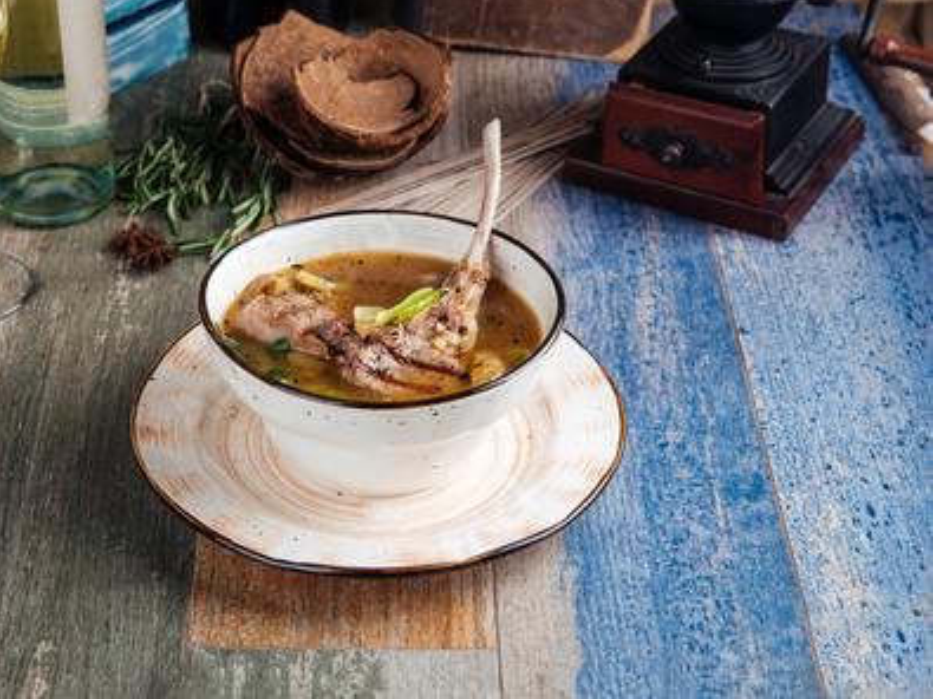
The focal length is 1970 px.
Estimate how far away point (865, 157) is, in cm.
117.8
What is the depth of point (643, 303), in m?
1.052
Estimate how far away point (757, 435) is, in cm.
95.6
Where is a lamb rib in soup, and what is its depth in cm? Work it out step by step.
Location: (398, 343)
Edge pixels: (263, 341), (487, 272)
Span in pixels = sqrt((487 - 263)**2 + (341 - 272)**2) = 234 px
Physical span ~ 10.2 cm
Distance = focal length * physical span / span in pixels = 1970 * 10.2 / 234 = 85.9 cm
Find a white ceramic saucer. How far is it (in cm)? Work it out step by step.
Location: (364, 527)
Edge pixels: (138, 461), (610, 475)
Span in pixels = sqrt((610 - 138)**2 + (475 - 461)**2) = 472 px
Physical span ~ 20.7 cm
Distance = focal length * physical span / span in pixels = 1970 * 20.7 / 472 = 86.4 cm
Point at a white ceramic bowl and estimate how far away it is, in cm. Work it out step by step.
Location: (379, 426)
Edge pixels: (209, 336), (534, 374)
Span in pixels = sqrt((534 - 209)**2 + (374 - 336)**2) = 327 px
Physical span ~ 13.9 cm
Distance = focal length * physical span / span in pixels = 1970 * 13.9 / 327 = 83.7 cm
